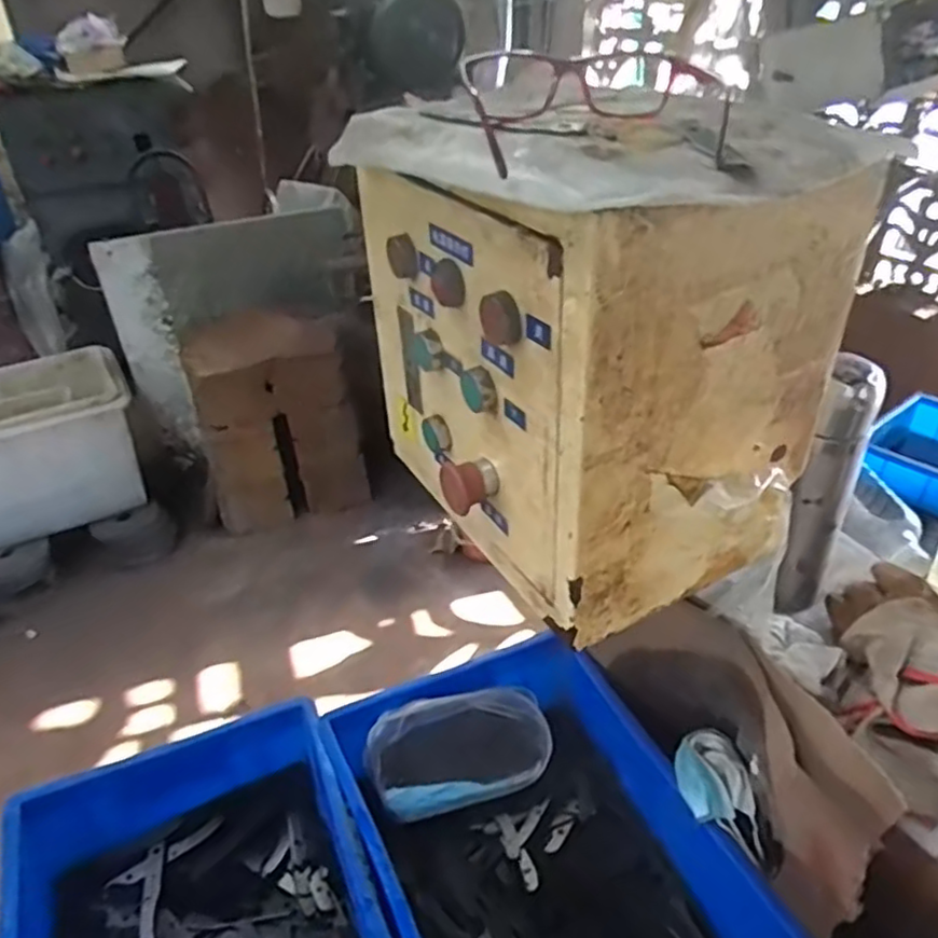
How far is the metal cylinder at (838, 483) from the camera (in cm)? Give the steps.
Endpoints: (866, 358), (782, 614)
Actual size: about 23.2 cm
Size in the image = sqrt((866 - 782)^2 + (614 - 358)^2) = 269 px
Focal length: about 720 px
Depth = focal length * actual size / size in the image = 720 * 23.2 / 269 = 62.1 cm
